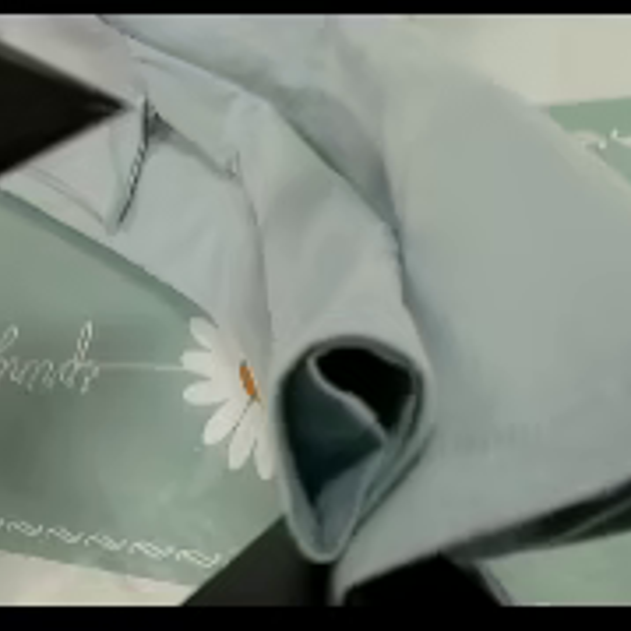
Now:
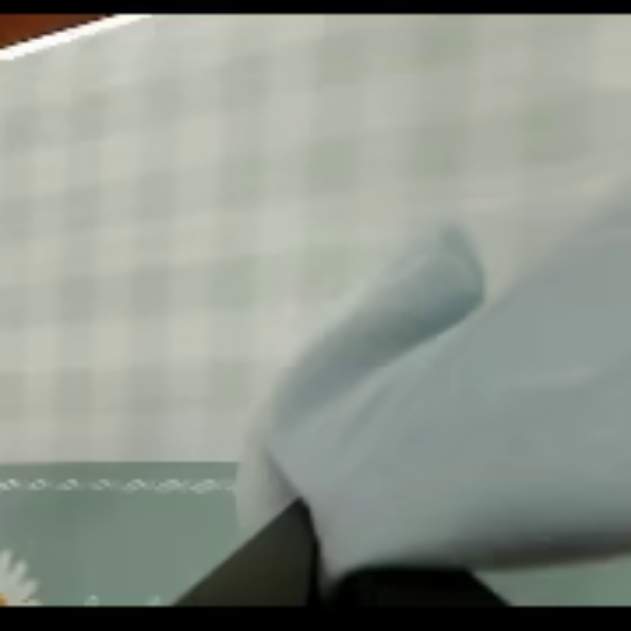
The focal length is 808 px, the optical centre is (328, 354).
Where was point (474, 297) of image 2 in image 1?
out of view
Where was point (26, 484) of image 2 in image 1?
out of view
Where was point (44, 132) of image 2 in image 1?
out of view
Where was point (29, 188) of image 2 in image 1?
out of view
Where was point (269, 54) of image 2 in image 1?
out of view
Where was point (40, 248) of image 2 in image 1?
out of view
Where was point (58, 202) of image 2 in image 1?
out of view
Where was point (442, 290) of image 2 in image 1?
out of view
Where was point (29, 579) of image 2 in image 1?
out of view
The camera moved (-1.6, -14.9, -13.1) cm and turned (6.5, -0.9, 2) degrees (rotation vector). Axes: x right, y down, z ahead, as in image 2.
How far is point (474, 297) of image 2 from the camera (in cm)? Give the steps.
In image 1: out of view, so can't triangulate
Estimated depth: about 54.7 cm
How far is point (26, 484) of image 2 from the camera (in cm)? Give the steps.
In image 1: out of view, so can't triangulate
Estimated depth: about 72.4 cm
